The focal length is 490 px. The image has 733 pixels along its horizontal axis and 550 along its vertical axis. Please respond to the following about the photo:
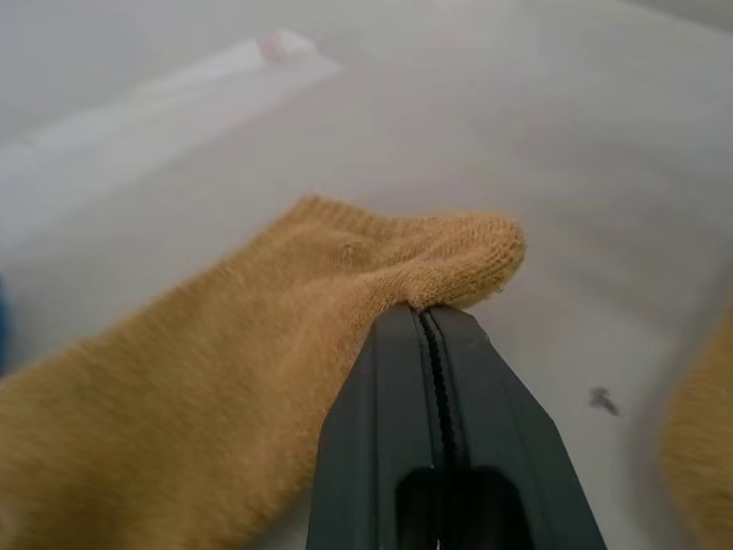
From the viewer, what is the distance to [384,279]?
0.358ft

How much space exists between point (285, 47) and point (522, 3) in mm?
172

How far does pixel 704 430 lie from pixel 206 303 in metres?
0.132

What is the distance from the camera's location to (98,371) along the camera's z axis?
0.114 meters

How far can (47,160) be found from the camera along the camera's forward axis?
0.214 metres

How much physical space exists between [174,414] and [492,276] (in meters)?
0.077

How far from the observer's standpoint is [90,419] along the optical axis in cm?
10.6

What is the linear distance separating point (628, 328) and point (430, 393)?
0.364 ft

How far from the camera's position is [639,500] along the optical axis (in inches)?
4.60

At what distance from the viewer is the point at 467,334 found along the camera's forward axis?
0.252 feet

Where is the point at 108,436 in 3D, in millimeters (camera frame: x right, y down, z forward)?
(-56, 35, 105)

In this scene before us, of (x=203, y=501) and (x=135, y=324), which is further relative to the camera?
(x=135, y=324)

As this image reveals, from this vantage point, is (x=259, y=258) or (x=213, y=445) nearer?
(x=213, y=445)

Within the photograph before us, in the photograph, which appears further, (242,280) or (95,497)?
(242,280)

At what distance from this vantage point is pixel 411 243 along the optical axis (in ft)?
0.449

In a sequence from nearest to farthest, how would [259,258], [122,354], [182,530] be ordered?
[182,530] → [122,354] → [259,258]

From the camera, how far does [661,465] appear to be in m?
0.122

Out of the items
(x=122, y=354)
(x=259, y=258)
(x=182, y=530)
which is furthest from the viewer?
(x=259, y=258)

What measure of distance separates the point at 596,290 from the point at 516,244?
0.073 meters

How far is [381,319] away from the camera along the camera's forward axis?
82 mm

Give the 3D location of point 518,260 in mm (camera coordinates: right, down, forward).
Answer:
(33, -3, 104)

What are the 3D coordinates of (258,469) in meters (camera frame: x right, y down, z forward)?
(-0.022, 0.040, 0.098)
